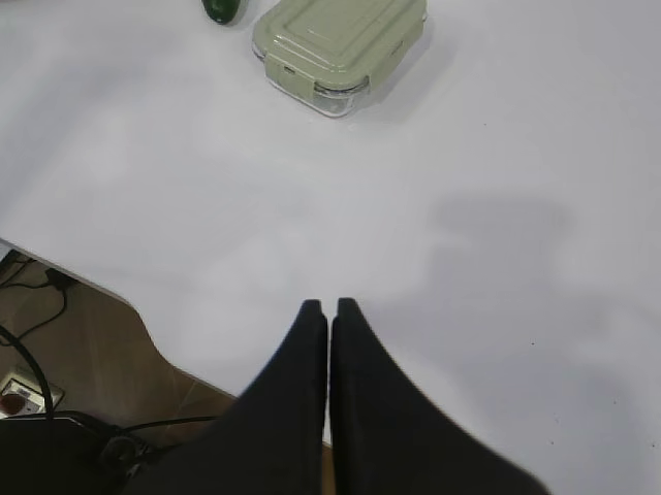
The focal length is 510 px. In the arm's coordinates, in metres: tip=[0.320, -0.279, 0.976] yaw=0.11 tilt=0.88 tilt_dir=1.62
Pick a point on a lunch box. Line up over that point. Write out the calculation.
Lunch box: pixel (341, 43)
Where the gripper would land: (298, 420)
Offset right in the picture ≈ 0.028 m
Offset up in the picture ≈ 0.262 m
Picture right, in the arm's axes = (cos(yaw), sin(yaw)) = (cos(0.11), sin(0.11)) = (0.994, 0.110)
Picture up, in the arm's axes = (-sin(yaw), cos(yaw)) = (-0.110, 0.994)
Move = offset right · picture right + offset up · picture up = 0.028 · (0.994, 0.110) + 0.262 · (-0.110, 0.994) = (-0.001, 0.264) m
New position = tip + move = (0.320, -0.279) + (-0.001, 0.264) = (0.319, -0.015) m
Distance to move = √((-0.001)² + 0.264²) = 0.264 m
Already lined up (within 0.02 m)? 0.264 ≥ 0.02, so no
